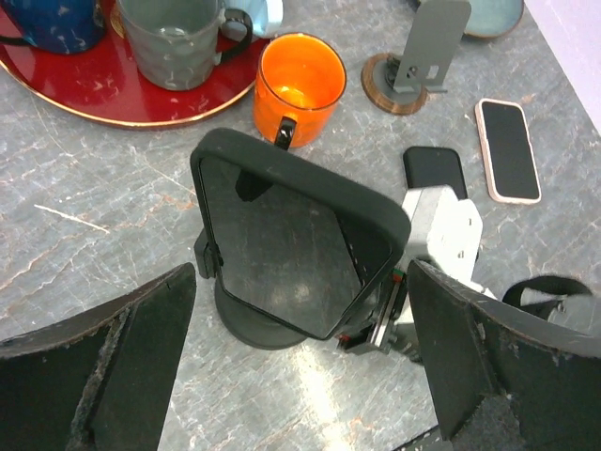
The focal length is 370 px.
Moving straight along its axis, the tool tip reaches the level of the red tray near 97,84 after 27.7cm.
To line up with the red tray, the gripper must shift left.
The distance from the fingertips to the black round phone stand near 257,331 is 21.5cm.
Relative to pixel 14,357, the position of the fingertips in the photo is higher.
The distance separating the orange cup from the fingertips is 32.1cm.
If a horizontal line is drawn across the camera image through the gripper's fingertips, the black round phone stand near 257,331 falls below it.
